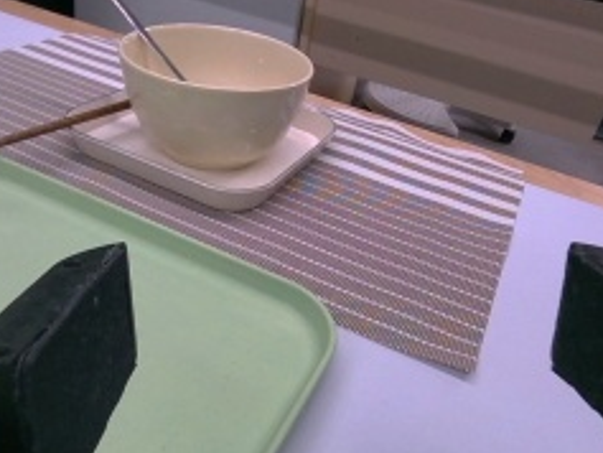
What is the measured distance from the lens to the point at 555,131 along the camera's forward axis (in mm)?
1368

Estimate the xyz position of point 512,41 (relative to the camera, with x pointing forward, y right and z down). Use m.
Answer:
(1.308, 0.495, -0.432)

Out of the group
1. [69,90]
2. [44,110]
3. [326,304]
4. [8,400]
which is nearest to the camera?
[8,400]

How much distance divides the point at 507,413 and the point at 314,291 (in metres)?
0.104

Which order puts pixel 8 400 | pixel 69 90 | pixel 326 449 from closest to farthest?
pixel 8 400, pixel 326 449, pixel 69 90

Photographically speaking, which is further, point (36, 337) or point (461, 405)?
point (461, 405)

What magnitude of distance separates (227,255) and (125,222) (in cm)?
5.9

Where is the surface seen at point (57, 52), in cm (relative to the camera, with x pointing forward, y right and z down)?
(49.9, -22.1, -15.8)

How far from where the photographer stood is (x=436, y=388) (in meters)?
0.238

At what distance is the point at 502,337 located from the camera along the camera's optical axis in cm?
27.4

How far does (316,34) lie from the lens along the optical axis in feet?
4.958

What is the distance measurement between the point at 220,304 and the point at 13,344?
193mm

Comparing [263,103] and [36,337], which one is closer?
[36,337]

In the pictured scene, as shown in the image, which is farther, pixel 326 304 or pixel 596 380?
pixel 326 304

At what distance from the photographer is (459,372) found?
0.248 metres

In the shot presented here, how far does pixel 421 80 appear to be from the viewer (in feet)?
4.775

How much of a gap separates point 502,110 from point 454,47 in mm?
200

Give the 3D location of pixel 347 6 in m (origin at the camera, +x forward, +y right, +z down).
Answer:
(1.439, 0.118, -0.568)

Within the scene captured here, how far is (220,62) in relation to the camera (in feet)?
1.316

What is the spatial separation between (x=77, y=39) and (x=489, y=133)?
6.079 feet

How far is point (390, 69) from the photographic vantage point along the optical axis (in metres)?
1.476

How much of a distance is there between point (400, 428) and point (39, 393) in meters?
0.178

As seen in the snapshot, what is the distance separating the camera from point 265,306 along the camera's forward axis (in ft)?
0.853
